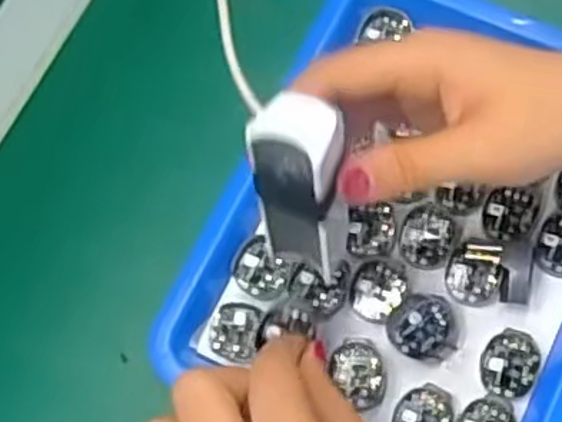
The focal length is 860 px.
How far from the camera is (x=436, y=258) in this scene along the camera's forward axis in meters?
0.381

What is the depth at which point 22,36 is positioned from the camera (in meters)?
0.456

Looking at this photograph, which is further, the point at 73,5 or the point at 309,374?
the point at 73,5

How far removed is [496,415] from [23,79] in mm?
285

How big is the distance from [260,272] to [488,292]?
101 millimetres

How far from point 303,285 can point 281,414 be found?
9.9 cm

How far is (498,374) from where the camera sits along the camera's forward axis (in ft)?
1.187

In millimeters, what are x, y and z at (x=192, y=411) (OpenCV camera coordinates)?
(-29, 67, 298)

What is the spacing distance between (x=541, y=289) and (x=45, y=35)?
0.281 meters

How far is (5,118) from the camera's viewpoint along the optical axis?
1.474ft

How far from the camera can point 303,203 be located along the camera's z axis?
0.295 metres

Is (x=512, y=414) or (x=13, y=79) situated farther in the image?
(x=13, y=79)

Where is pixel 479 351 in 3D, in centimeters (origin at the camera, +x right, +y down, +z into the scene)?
(8.7, 6.1, 37.1)

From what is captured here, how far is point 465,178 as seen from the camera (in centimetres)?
29.9

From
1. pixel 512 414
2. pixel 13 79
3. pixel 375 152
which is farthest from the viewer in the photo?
pixel 13 79

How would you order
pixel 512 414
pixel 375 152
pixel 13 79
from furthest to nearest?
pixel 13 79, pixel 512 414, pixel 375 152

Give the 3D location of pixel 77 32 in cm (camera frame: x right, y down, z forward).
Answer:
(-10.4, -9.3, 45.9)

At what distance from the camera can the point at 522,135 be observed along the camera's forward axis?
296mm

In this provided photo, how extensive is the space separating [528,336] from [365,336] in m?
0.071

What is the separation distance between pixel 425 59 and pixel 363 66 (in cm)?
2.2

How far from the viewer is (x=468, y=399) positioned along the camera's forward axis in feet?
1.200

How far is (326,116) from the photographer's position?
28.3 cm
